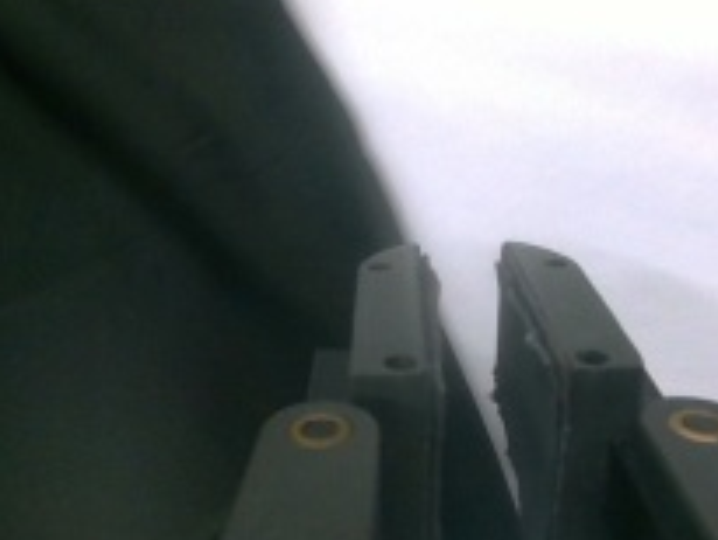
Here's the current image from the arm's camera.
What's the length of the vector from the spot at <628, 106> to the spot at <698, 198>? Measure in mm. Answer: 25 mm
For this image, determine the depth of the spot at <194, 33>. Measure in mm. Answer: 180 mm
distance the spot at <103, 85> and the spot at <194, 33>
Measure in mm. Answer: 24 mm
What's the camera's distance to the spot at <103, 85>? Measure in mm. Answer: 175 mm
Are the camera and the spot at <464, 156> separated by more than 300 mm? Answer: no
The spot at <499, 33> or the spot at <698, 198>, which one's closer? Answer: the spot at <698, 198>
